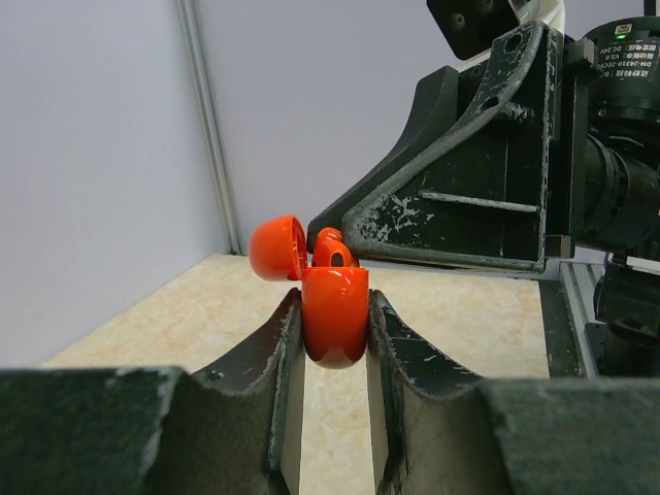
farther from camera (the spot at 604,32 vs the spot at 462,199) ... spot at 604,32
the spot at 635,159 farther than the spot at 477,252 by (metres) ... 0.07
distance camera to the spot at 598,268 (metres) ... 0.72
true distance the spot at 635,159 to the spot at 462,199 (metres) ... 0.15
